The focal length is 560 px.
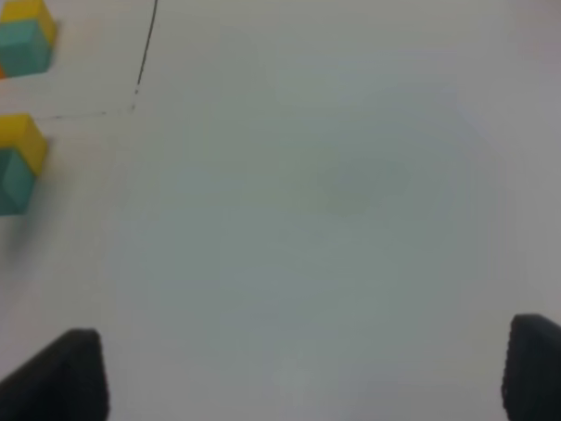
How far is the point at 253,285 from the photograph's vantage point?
387 mm

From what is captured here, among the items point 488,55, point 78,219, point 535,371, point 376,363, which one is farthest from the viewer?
point 488,55

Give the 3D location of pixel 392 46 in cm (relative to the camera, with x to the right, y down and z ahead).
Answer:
(10.7, -15.6, 54.0)

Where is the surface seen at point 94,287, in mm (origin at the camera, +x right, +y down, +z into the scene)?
(-128, 53, 392)

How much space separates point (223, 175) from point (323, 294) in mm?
133

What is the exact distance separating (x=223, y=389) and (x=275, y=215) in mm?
134

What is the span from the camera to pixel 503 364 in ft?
1.13

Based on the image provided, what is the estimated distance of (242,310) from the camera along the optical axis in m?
0.38

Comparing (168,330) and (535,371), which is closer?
(535,371)

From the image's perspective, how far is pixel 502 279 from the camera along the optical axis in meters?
0.38

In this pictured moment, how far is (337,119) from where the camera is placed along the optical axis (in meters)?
0.48

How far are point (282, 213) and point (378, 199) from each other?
0.242 ft

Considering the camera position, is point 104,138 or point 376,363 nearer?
point 376,363

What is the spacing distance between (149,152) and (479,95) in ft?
0.94

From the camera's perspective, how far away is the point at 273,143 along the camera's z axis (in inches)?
18.50

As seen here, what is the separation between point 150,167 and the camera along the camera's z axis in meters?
0.46

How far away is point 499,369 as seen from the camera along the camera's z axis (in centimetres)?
34.2

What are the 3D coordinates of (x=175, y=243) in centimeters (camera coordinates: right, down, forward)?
(-7.6, 2.4, 41.2)

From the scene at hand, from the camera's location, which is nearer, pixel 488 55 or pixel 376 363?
pixel 376 363

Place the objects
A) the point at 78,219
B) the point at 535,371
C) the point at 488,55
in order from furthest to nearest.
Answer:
the point at 488,55 > the point at 78,219 > the point at 535,371

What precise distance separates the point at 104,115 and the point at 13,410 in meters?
0.44

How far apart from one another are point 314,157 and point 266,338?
0.529 ft

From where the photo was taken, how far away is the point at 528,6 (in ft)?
1.87
